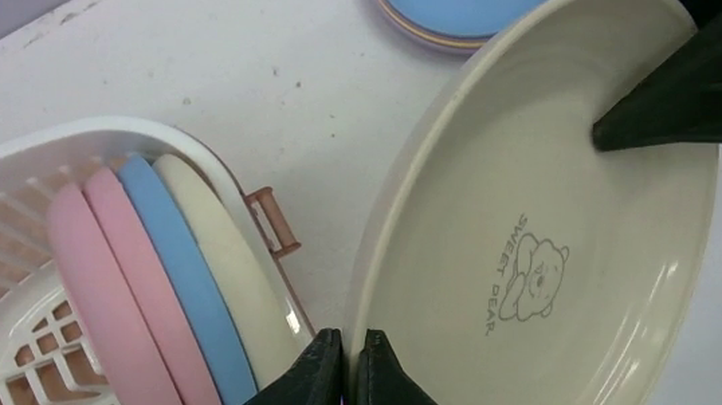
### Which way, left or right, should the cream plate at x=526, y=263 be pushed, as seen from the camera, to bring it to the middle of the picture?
Left.

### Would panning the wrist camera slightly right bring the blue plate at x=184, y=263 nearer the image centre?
No.

